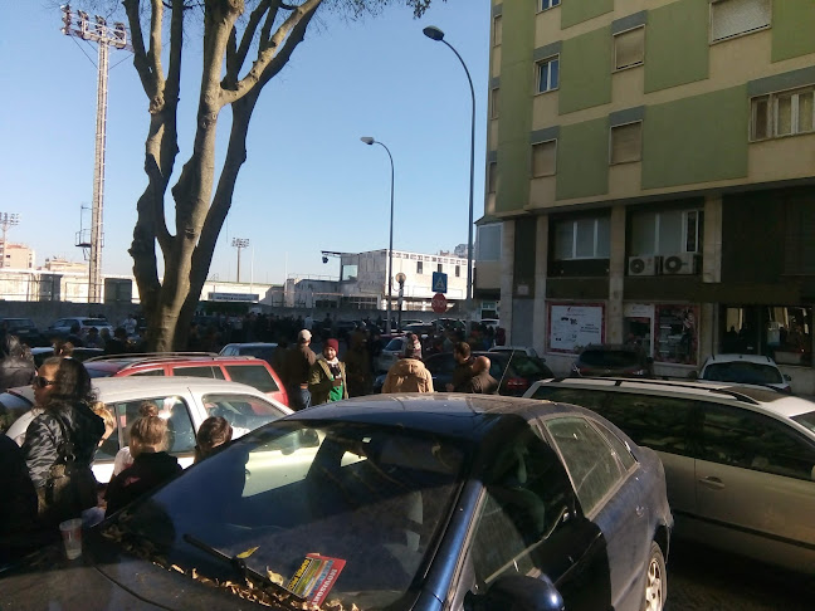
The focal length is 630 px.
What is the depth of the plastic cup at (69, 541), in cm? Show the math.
Edges: (71, 519), (71, 560)
Actual span ≈ 15.5 cm
Span in the image = 560 - 519 = 41 px
Depth = focal length · actual span / span in the image = 630 · 15.5 / 41 = 238.2 cm
